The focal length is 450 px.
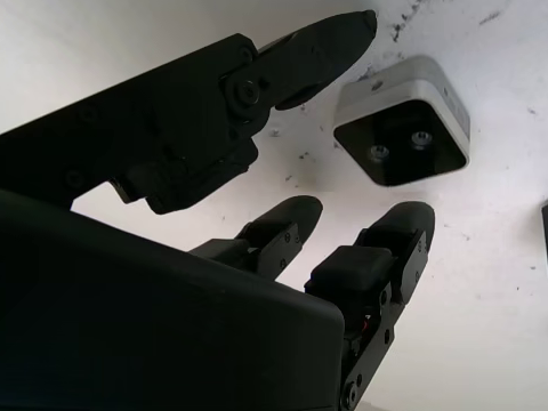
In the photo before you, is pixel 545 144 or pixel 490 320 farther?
pixel 490 320

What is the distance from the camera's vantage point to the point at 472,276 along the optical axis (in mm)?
281

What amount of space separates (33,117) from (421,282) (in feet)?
0.86

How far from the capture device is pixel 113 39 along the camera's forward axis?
0.19 metres

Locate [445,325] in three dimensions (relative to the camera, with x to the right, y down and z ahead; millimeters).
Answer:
(140, 98, 359)

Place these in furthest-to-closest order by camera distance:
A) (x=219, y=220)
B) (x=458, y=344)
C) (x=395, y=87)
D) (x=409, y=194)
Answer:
(x=458, y=344) → (x=219, y=220) → (x=409, y=194) → (x=395, y=87)

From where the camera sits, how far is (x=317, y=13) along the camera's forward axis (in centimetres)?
15.4

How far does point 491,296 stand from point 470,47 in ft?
0.67

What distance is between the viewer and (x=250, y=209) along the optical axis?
0.921ft

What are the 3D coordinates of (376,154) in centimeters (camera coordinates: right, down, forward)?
(4.0, -2.0, 17.1)

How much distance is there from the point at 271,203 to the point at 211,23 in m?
0.12

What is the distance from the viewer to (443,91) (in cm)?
15.2

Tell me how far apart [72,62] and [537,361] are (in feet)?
1.34

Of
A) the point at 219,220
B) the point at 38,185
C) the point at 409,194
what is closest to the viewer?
the point at 38,185

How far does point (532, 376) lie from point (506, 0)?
391 mm

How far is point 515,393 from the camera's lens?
462mm

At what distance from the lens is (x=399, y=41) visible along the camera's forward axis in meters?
0.15

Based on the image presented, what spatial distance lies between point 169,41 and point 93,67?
0.157 ft

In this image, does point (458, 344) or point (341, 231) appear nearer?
point (341, 231)

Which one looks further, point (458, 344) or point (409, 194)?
point (458, 344)

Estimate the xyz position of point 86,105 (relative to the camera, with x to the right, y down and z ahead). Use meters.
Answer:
(-0.031, -0.016, 0.075)

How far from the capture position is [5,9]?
194 mm

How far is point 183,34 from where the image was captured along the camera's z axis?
0.587 feet
